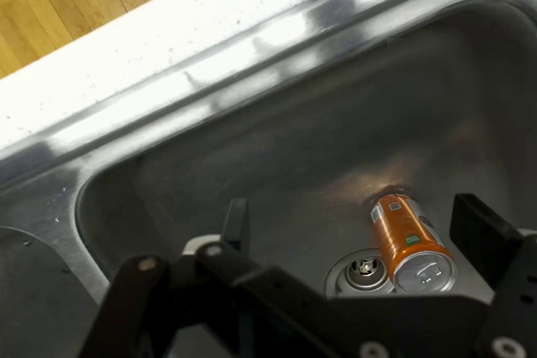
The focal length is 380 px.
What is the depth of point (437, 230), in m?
0.429
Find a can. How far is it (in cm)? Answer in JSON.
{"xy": [417, 257], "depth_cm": 32.1}
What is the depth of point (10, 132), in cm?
26.1
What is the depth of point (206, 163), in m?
0.400
